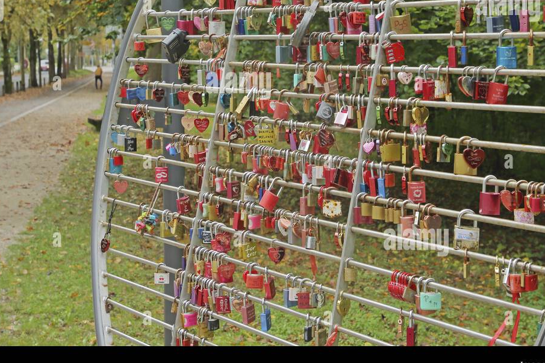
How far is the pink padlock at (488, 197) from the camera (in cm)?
280.5
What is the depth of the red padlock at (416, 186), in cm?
304.7
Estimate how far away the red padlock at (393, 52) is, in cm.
314.5
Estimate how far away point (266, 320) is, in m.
3.775
